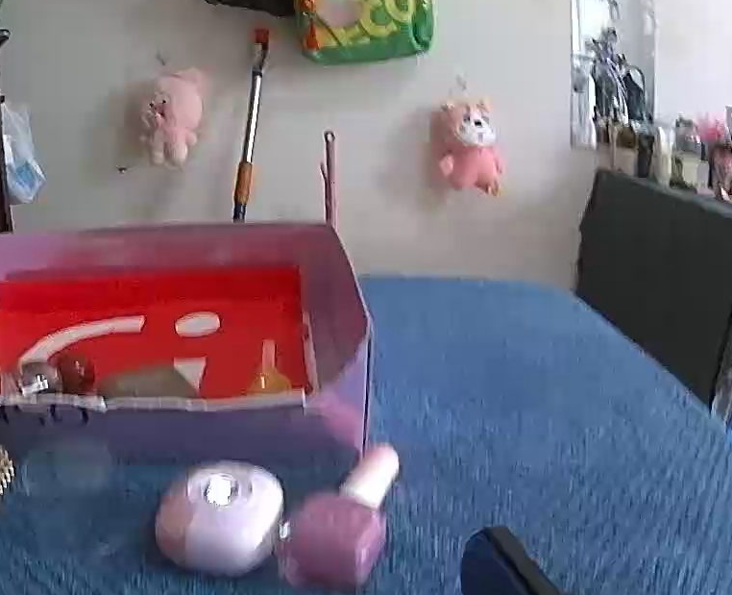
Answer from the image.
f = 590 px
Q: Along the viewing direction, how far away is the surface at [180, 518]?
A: ~7.6 inches
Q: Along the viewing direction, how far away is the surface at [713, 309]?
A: ~42.8 inches
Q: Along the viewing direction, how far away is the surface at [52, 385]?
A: ~11.1 inches
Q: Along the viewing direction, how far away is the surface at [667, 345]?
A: ~49.3 inches
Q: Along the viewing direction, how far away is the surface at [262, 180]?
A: ~58.6 inches
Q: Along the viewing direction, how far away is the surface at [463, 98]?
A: ~59.1 inches
